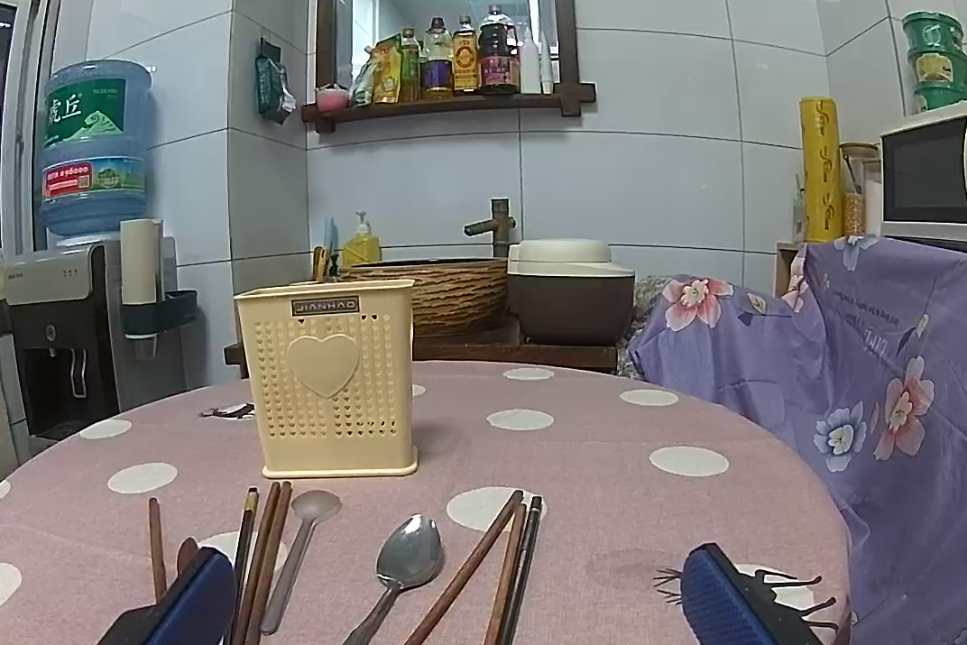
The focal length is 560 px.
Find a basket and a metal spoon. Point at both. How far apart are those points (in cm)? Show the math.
Basket: at (327, 349), depth ≈ 42.3 cm
Metal spoon: at (412, 557), depth ≈ 30.8 cm
Offset in the image plane ≈ 14.8 cm
Depth offset = 42.3 − 30.8 = 11.5 cm
Straight-line distance = √(offset in the image plane² + depth offset²) = √(14.8² + 11.5²) = 18.7 cm
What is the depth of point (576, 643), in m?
0.248
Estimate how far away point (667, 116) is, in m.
1.239
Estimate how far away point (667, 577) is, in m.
0.293
